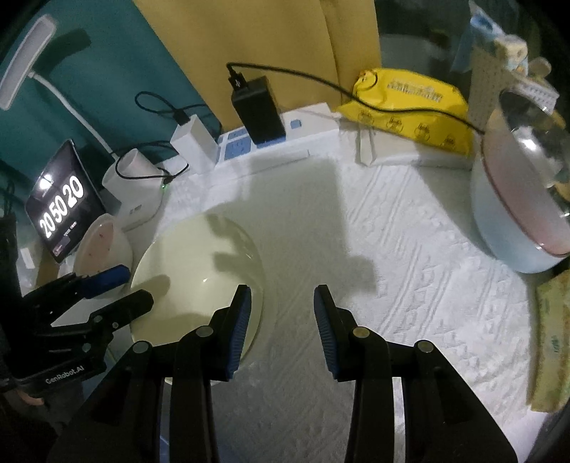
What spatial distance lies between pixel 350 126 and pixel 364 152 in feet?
0.21

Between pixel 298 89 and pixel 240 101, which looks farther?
pixel 298 89

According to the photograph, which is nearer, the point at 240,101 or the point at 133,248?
the point at 240,101

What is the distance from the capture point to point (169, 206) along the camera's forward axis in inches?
10.71

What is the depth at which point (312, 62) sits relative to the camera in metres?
0.18

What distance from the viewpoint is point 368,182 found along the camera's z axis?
0.20m

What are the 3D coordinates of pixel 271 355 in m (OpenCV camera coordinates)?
(-0.007, 0.094, 0.149)

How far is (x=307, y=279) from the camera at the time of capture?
17.1 cm

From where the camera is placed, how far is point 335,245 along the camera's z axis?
177 millimetres

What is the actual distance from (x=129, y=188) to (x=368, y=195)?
0.32 m

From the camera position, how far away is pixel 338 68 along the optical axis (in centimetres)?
19.3

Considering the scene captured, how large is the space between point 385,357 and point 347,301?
0.300 feet

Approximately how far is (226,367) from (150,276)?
12.5 centimetres

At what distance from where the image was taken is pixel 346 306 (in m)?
0.15

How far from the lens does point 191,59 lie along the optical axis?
167 millimetres

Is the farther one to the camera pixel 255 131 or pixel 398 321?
pixel 255 131

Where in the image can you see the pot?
[527, 192]

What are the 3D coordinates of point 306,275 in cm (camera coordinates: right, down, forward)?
(2.0, 3.5, 17.2)
